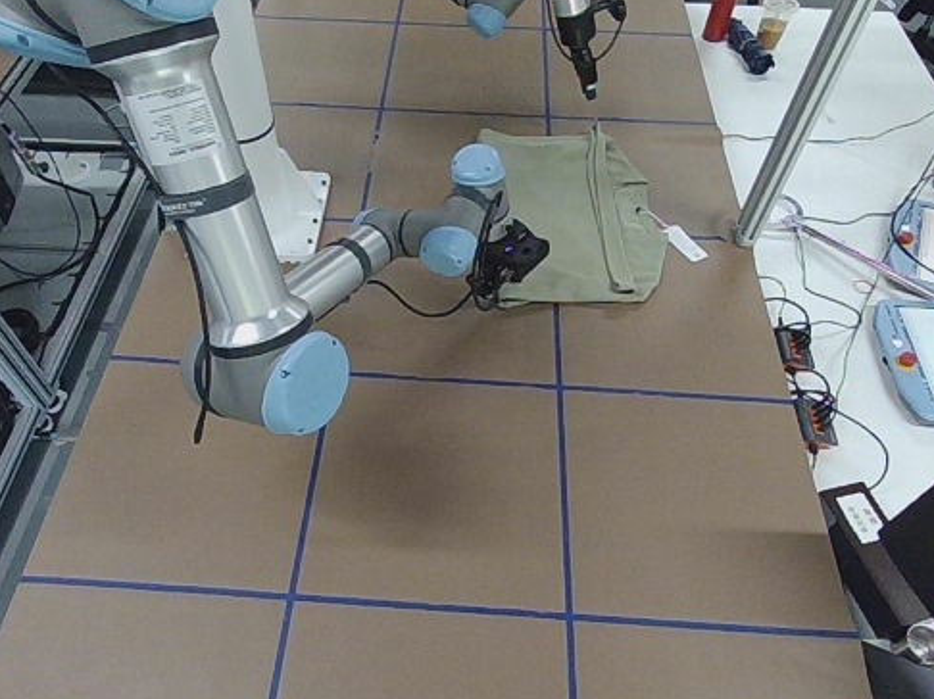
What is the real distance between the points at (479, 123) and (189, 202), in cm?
117.2
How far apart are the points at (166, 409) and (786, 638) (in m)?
1.013
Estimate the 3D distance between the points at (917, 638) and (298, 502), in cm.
96.0
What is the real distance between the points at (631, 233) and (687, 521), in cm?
64.2
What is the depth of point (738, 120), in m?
1.864
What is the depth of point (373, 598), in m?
1.021
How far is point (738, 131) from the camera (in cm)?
183.7
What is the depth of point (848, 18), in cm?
106.0
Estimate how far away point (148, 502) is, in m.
1.104
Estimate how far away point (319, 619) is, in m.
1.003
